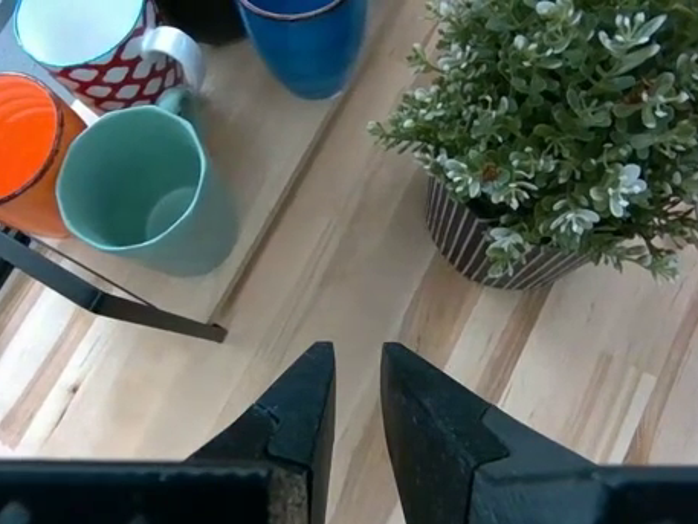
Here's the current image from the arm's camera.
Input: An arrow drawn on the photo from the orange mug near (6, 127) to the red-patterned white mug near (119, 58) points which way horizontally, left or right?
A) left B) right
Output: B
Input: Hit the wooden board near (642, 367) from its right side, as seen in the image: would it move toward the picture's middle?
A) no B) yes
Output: B
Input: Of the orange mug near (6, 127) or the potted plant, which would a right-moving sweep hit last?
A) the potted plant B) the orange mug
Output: A
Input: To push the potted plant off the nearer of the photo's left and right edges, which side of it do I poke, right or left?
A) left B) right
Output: A
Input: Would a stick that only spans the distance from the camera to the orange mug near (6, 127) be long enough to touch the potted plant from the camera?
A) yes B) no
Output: A
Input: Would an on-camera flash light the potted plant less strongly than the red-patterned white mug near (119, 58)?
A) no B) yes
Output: A
